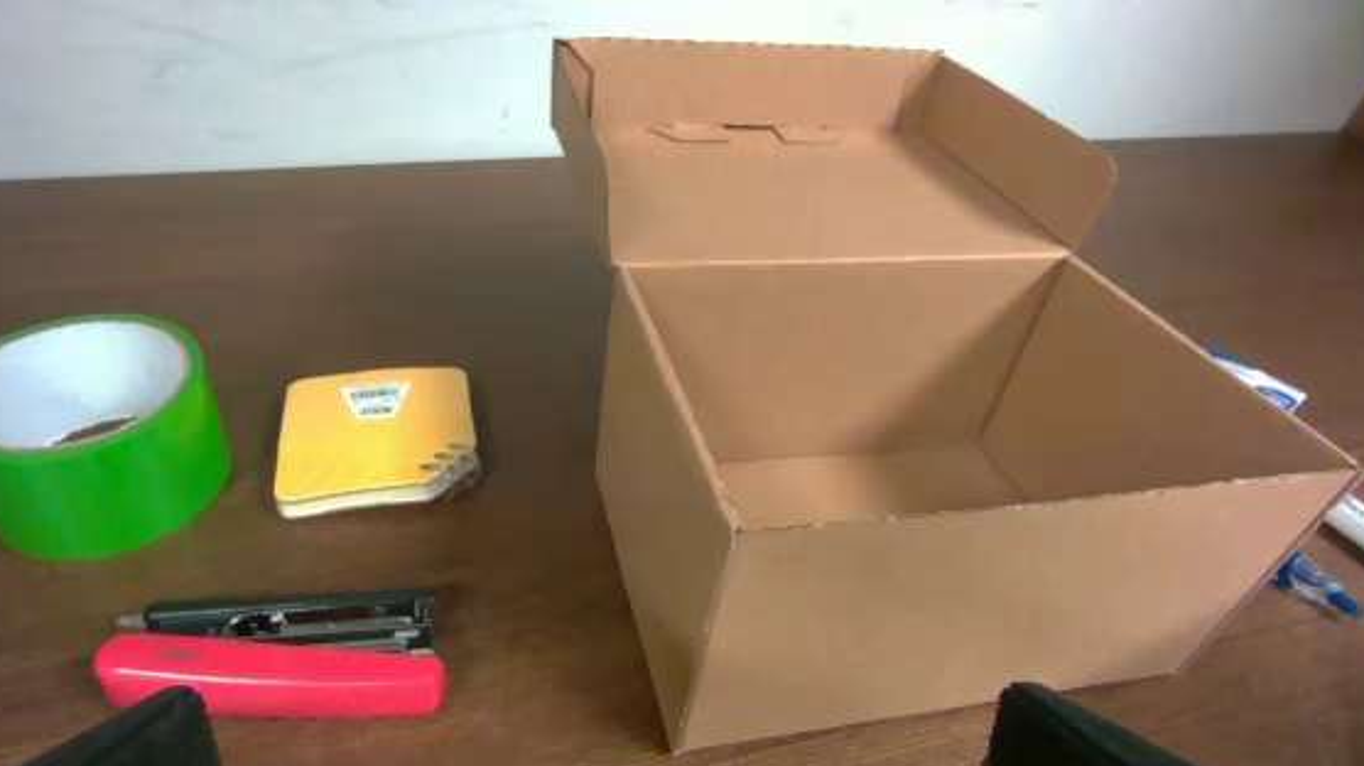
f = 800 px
I'm about to grab the yellow spiral notebook at pixel column 379, row 425. How wide is it?
8 centimeters
How far from the yellow spiral notebook at pixel column 379, row 425 is the tape roll at pixel column 74, row 418?
13 centimeters
camera to the yellow spiral notebook at pixel column 379, row 425 distance pls
33 centimeters
